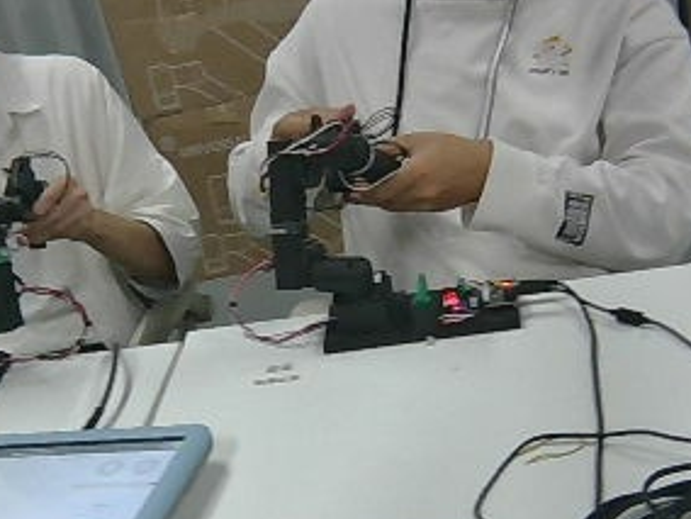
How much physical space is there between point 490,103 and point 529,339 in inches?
15.32

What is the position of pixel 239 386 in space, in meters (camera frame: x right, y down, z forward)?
(-0.103, 0.123, 1.097)

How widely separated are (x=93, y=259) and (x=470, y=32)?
1.879ft

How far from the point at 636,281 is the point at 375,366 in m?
0.28

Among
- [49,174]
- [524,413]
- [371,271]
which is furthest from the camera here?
[49,174]

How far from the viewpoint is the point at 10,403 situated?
1.15 m

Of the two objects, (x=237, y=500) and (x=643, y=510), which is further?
(x=237, y=500)

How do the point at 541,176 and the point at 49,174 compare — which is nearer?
the point at 541,176

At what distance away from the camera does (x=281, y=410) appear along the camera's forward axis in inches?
40.95

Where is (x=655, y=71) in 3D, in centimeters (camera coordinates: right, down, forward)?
(36.5, -21.9, 136.1)

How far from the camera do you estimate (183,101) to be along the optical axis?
2.88m

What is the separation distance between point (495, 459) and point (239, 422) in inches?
9.89

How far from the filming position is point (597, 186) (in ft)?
4.30

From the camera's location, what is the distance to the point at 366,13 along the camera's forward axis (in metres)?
1.44

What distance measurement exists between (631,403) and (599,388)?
3.5cm

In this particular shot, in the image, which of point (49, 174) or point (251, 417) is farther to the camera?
point (49, 174)

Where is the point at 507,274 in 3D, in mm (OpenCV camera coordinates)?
(192, 18, 1348)

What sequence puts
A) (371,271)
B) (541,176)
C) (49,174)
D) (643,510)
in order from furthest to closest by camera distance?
(49,174) → (541,176) → (371,271) → (643,510)

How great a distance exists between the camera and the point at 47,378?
1.18m

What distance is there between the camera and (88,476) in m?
0.94

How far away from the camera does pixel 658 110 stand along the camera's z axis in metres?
1.35

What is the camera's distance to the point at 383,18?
4.671 ft

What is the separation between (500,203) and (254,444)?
17.96 inches
